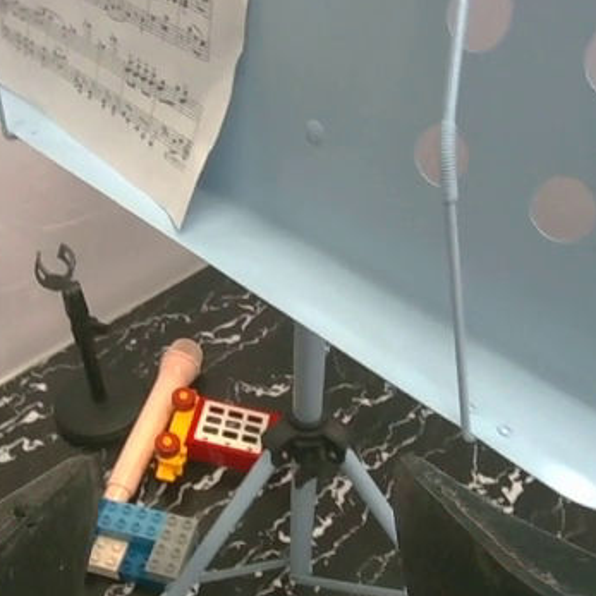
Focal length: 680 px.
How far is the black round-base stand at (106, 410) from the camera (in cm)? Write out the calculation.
Real size ≈ 10.1 cm
Edges: (56, 406), (138, 414)
Size in pixels = √((138 - 56)² + (414 - 406)²) = 82 px
Distance from the camera = focal length · real size / size in pixels = 680 · 10.1 / 82 = 83.8 cm
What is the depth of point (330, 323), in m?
0.255
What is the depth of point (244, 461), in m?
0.732
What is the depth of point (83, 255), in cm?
89.5
